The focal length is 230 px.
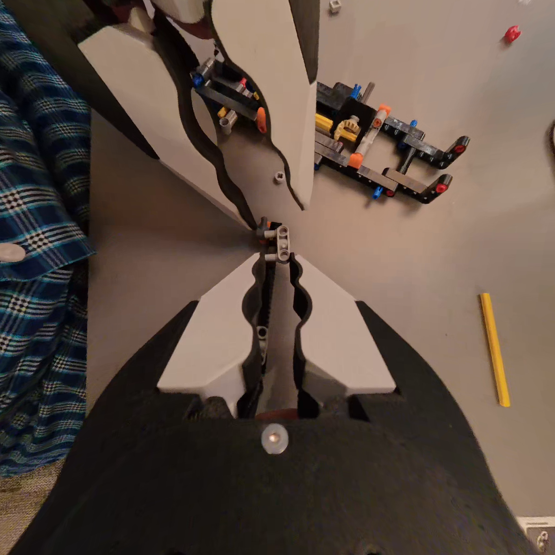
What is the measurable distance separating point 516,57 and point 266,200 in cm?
23.7

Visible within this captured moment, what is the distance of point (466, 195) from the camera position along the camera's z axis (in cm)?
17.3

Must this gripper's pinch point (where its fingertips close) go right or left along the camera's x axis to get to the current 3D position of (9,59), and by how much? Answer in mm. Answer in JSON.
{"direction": "left", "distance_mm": 201}

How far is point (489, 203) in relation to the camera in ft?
0.564

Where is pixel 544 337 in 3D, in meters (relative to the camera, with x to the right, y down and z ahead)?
(0.180, 0.040, 0.157)

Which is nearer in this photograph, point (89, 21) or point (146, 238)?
point (89, 21)

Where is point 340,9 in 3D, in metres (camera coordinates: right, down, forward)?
(0.054, -0.228, 0.198)

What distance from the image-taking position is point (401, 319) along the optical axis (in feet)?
0.526

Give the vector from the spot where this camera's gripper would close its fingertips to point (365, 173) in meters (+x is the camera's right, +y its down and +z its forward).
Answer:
(0.061, -0.058, 0.011)

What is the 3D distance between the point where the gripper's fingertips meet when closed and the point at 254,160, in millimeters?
82

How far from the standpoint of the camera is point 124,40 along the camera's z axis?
7.8cm

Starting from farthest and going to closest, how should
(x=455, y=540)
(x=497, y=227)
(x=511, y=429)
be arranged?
(x=497, y=227) → (x=511, y=429) → (x=455, y=540)

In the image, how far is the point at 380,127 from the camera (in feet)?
0.582

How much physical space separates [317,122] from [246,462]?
0.659ft

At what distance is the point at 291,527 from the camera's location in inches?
1.52

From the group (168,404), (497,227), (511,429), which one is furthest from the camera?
(497,227)

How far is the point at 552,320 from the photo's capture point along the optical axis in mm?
159

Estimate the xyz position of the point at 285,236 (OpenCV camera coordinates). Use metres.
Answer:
(0.005, -0.026, 0.145)

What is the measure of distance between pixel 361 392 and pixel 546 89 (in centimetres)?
29.0

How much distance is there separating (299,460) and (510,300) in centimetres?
19.6

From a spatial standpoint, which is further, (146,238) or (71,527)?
(146,238)

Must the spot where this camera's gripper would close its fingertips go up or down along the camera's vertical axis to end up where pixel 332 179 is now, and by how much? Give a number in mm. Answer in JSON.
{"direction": "up", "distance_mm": 59}

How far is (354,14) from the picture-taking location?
7.75 inches

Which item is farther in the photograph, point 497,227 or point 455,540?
point 497,227

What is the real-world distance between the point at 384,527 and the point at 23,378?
190mm

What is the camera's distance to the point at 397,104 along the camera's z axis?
0.185m

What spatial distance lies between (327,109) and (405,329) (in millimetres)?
172
